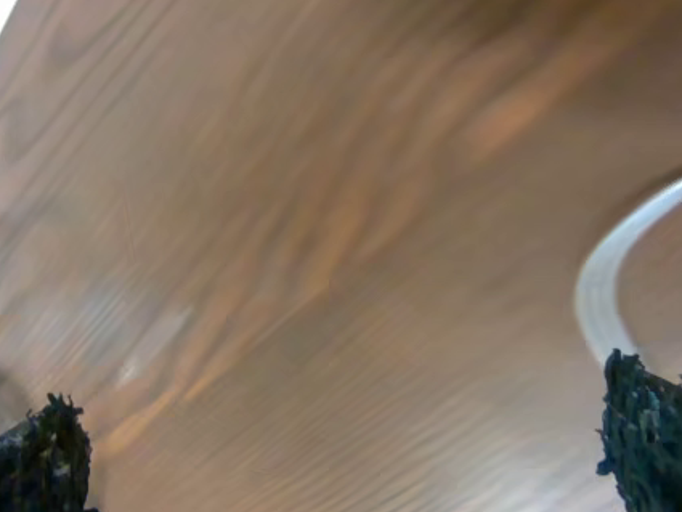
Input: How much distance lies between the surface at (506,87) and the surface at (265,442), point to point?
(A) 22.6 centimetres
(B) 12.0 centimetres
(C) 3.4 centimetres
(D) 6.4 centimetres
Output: A
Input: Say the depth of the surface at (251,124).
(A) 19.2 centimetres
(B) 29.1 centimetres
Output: B
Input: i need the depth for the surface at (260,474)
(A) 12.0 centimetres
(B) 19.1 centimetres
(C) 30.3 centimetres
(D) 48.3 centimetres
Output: C
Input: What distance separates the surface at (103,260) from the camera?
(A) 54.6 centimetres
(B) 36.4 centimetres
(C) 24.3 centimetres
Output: B
